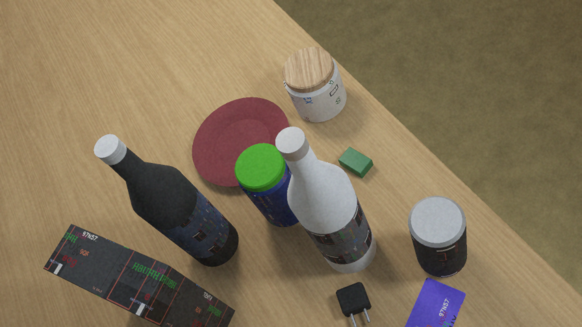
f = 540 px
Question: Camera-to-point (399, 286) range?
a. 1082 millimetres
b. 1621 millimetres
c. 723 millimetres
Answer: c

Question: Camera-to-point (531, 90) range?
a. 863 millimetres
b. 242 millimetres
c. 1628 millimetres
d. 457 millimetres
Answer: c

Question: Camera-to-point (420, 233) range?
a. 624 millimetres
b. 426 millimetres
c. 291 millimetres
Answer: a

